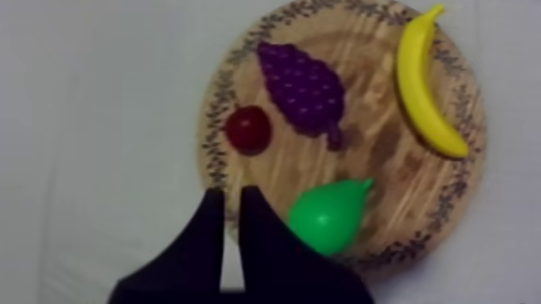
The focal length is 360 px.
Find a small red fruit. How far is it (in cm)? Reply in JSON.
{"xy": [247, 126], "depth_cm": 38.6}
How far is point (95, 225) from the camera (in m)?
0.499
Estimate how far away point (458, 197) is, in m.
0.313
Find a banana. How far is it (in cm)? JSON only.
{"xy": [437, 131], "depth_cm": 30.8}
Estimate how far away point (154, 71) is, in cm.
50.3
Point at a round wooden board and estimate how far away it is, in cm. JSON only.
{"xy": [343, 25], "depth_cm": 40.0}
